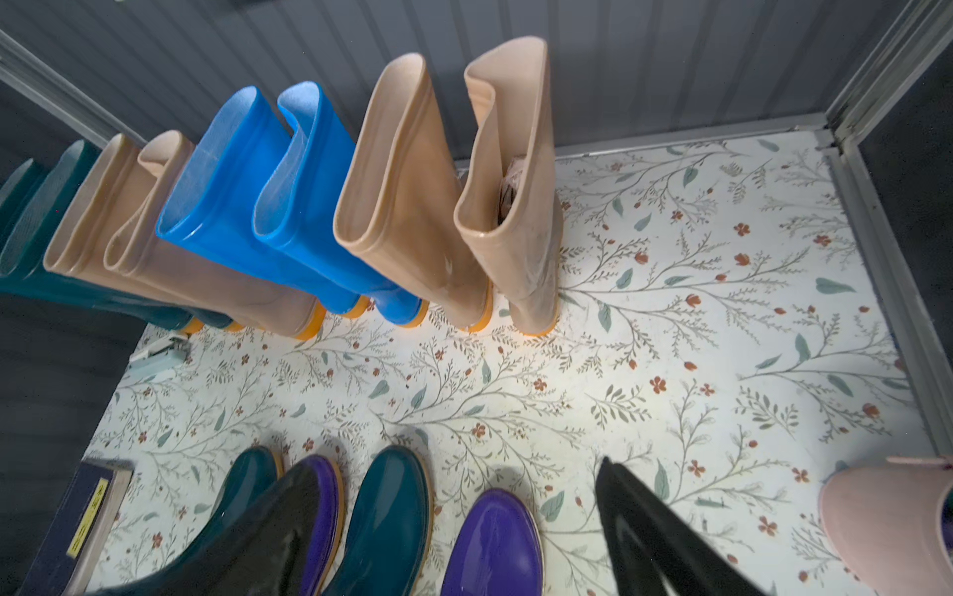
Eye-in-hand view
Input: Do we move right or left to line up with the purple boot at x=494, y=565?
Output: right
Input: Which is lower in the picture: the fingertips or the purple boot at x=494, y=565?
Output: the purple boot at x=494, y=565
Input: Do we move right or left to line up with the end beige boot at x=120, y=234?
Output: left
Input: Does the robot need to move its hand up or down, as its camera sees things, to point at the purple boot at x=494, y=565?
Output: down
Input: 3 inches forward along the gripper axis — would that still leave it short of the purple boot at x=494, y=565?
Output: yes
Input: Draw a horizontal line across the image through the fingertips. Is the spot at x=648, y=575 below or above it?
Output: below
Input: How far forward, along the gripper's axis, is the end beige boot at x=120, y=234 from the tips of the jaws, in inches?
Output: 9.2 inches
